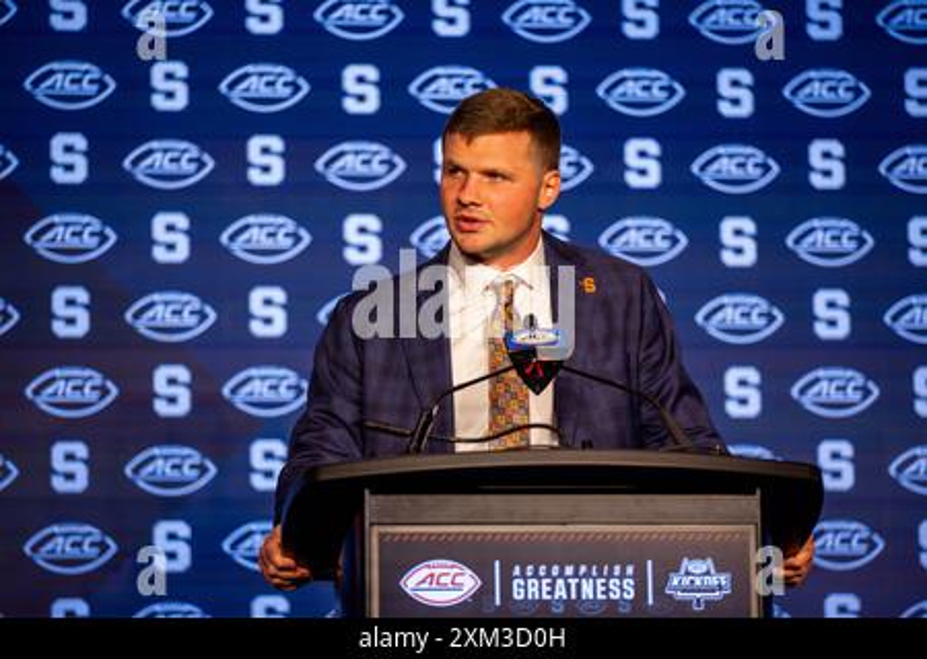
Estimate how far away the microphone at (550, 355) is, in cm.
324.6
